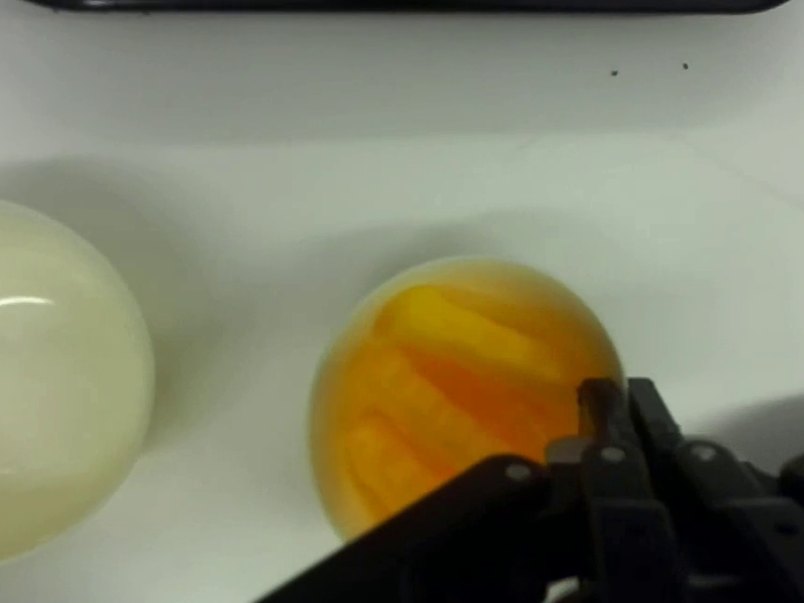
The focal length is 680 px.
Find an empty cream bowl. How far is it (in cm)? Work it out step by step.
Pixel: (9, 400)
Endpoints: (22, 206), (22, 555)
Apparent size = 555 - 206 = 349 px
True size ≈ 8.3 cm
Depth = focal length * true size / apparent size = 680 * 8.3 / 349 = 16.2 cm
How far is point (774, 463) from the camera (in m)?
0.227
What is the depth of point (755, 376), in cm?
22.5
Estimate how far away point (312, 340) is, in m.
0.202
